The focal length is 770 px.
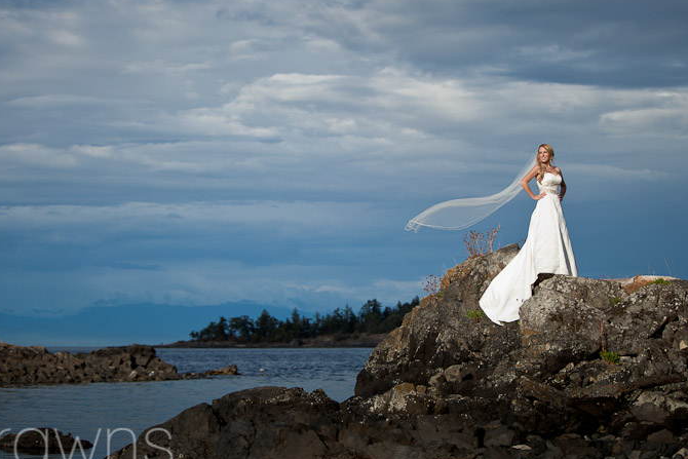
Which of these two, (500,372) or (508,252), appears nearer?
(500,372)

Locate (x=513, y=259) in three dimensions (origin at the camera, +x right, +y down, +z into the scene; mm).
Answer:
(4088, 717, 18323)

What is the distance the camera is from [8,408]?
3434 centimetres

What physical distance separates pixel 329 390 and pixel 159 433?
2324 cm

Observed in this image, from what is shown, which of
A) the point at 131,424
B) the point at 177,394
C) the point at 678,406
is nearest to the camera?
the point at 678,406

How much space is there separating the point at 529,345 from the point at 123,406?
79.6ft

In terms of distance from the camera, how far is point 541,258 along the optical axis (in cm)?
1776

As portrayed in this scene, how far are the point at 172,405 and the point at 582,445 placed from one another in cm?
2590

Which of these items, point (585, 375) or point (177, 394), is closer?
point (585, 375)

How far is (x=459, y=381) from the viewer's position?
645 inches

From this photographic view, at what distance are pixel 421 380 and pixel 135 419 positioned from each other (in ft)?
50.7

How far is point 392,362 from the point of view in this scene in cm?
1988

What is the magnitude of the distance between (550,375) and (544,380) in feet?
0.65

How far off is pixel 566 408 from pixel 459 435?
215cm

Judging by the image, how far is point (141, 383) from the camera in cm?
5209

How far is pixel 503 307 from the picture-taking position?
1742 cm

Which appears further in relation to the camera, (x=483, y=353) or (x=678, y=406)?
(x=483, y=353)

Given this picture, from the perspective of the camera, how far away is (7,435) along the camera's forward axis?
22.6 meters

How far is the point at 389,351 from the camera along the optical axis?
2028 centimetres

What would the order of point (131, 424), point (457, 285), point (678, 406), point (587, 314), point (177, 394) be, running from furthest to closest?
point (177, 394) → point (131, 424) → point (457, 285) → point (587, 314) → point (678, 406)

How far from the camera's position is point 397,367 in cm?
1951

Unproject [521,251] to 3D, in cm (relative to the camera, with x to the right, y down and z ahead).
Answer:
(421, 51, 1811)

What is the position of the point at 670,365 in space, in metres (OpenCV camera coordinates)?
(6.15, 2.56, 14.33)
